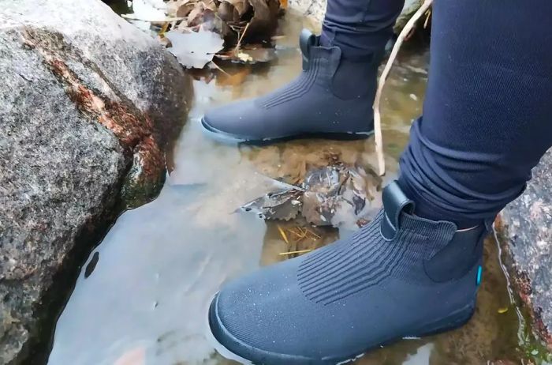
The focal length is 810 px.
Q: If you measured the black knit boot at pixel (306, 101) with a tape, what would you get along its longest side?
A: Approximately 0.27 meters
Q: How big is the boot pull tab at pixel (393, 209) along its longest side?
A: Approximately 0.06 meters
